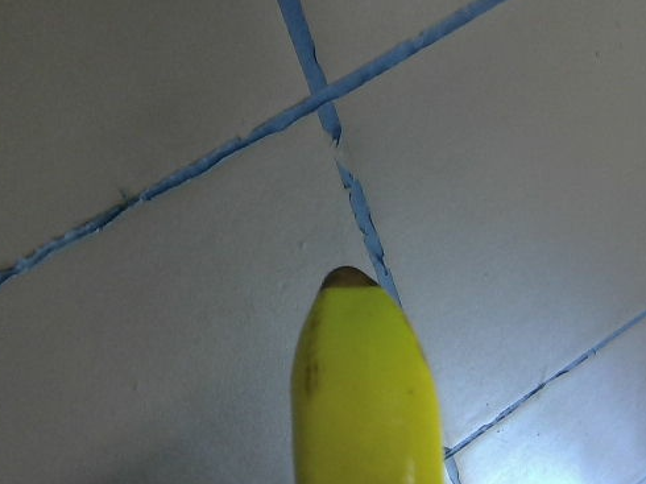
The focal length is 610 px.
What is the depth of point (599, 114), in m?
0.427
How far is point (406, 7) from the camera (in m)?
0.315
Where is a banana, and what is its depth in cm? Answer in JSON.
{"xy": [365, 418], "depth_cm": 14.0}
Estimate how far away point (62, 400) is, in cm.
33.5
